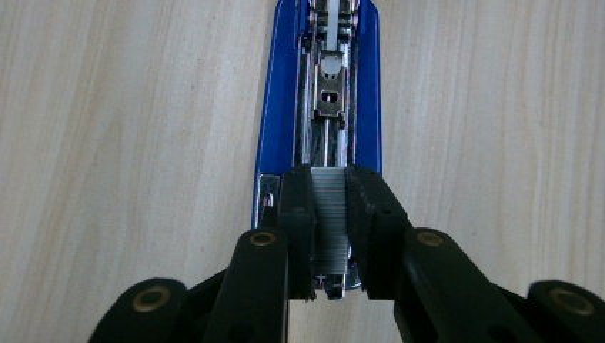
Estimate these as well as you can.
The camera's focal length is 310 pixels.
The spot at (83, 320) from the metal channel at (328, 136), distance in inches? Close to 5.4 inches.
Work out how far the spot at (110, 323) is from the camera's viewpoint. I need it in inches. The depth is 2.0 inches.
Q: distance between the spot at (76, 282) and the spot at (346, 37) in inches? That's roughly 6.3 inches.
